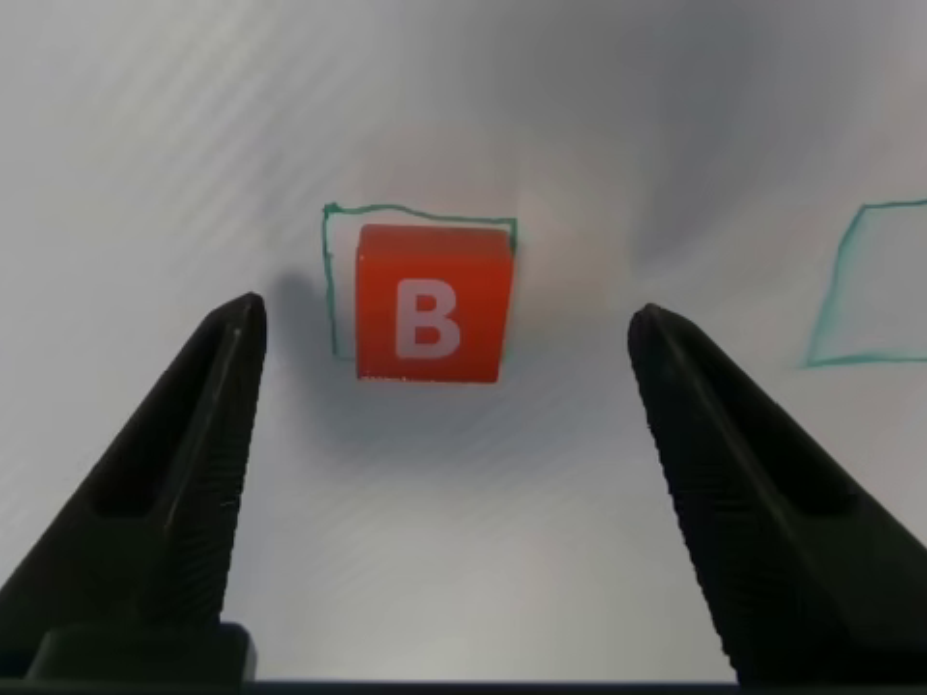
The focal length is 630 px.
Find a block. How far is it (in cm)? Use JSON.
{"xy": [433, 273], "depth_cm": 11.9}
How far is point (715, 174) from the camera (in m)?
0.124
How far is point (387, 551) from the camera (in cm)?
17.9
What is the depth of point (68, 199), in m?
0.127
